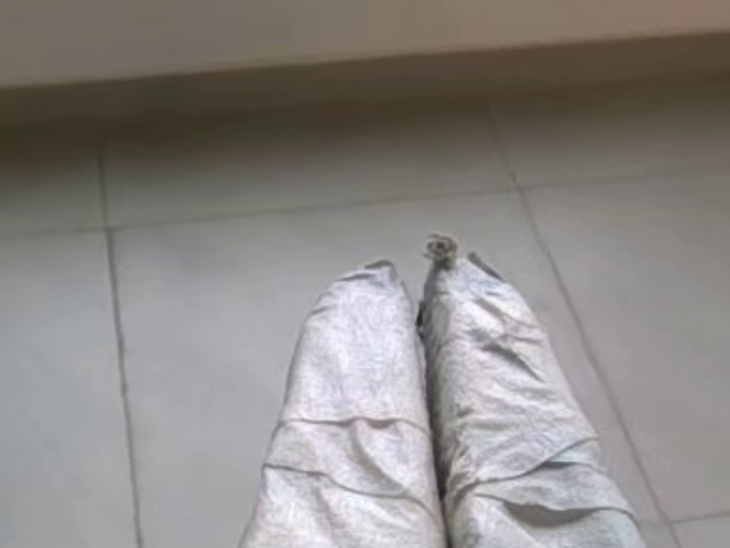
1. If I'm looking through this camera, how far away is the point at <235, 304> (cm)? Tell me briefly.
From where the picture was taken, the point at <235, 304> is about 157.2 centimeters away.
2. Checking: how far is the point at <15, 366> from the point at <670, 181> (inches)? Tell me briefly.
distance from the point at <15, 366> to the point at <670, 181> is roughly 37.9 inches
